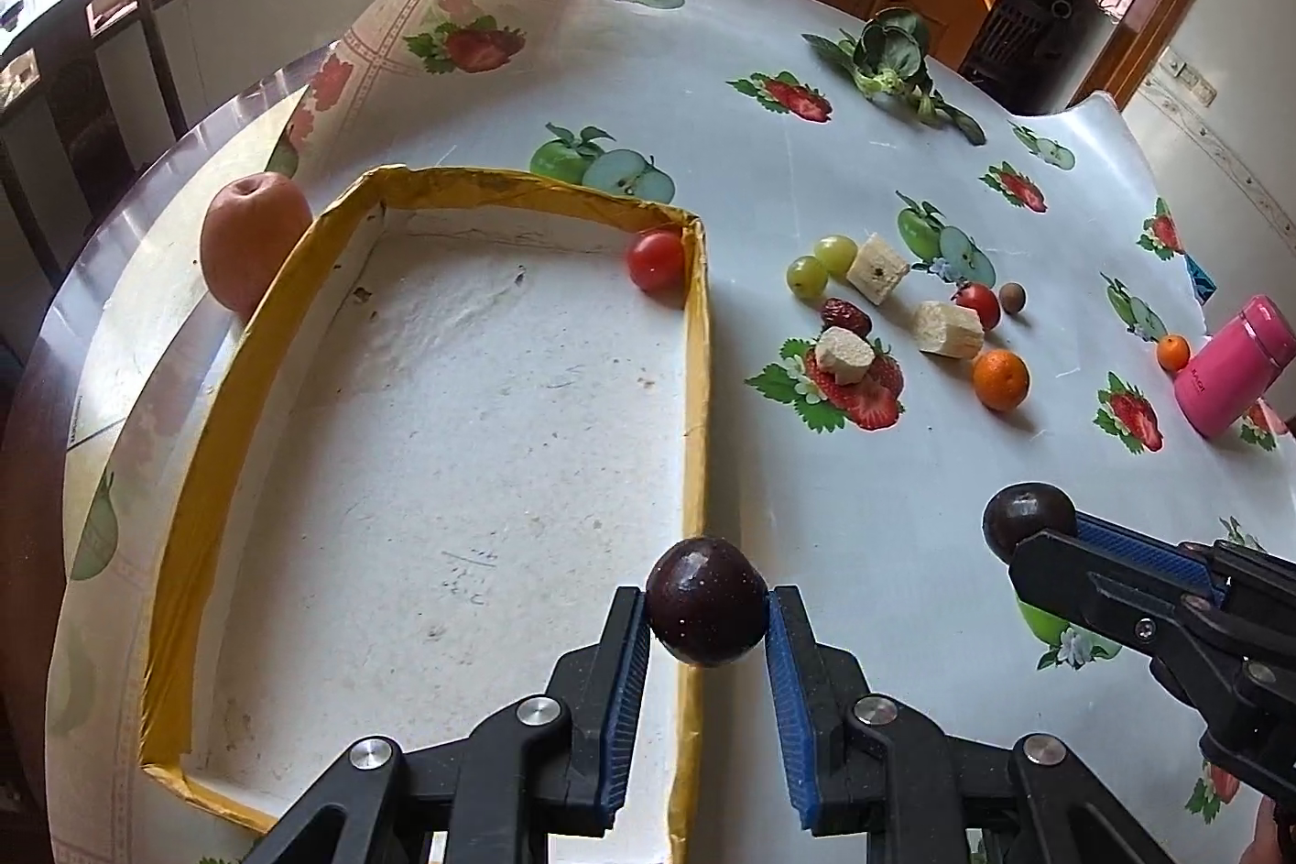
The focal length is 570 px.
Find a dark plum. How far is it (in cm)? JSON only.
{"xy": [705, 613], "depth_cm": 11.0}
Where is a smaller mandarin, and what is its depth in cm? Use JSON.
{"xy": [1172, 353], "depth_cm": 37.8}
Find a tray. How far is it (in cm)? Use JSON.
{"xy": [696, 444], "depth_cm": 20.6}
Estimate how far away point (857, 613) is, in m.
0.227
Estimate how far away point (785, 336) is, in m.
0.297
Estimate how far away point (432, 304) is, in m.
0.250
